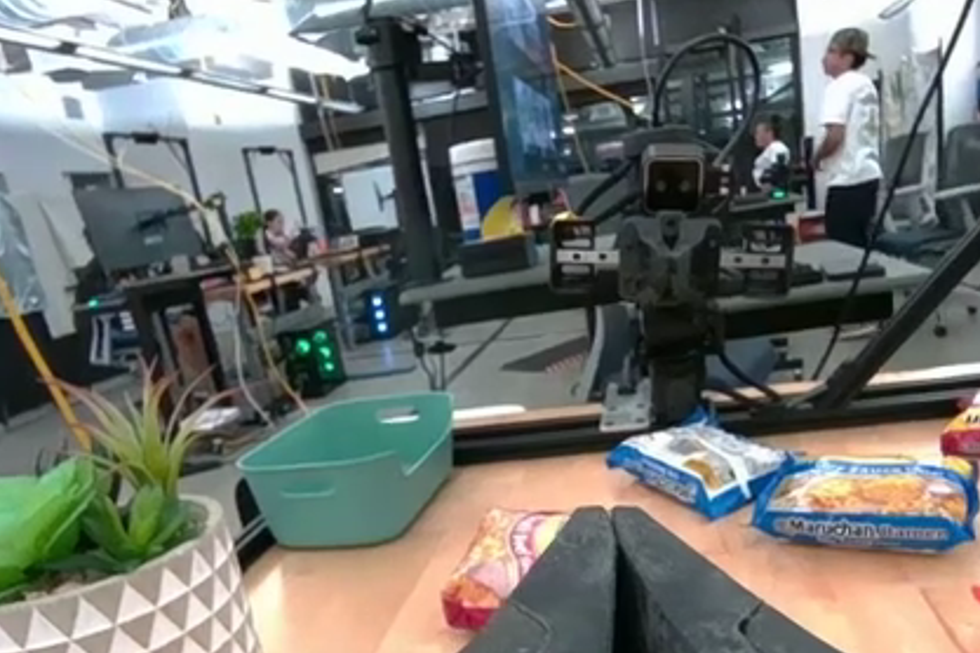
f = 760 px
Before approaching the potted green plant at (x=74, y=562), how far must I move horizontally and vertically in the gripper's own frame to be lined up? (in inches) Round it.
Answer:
Left: 9 inches; down: 5 inches.
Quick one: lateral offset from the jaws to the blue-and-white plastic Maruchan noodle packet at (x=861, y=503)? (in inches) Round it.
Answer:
Right: 7 inches.
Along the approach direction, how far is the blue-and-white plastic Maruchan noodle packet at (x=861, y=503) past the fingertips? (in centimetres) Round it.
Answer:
Approx. 34 centimetres.
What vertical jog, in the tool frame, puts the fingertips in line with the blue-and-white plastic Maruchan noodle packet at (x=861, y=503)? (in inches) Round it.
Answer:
Down: 6 inches.
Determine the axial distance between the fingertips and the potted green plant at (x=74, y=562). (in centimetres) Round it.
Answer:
Approx. 19 centimetres.
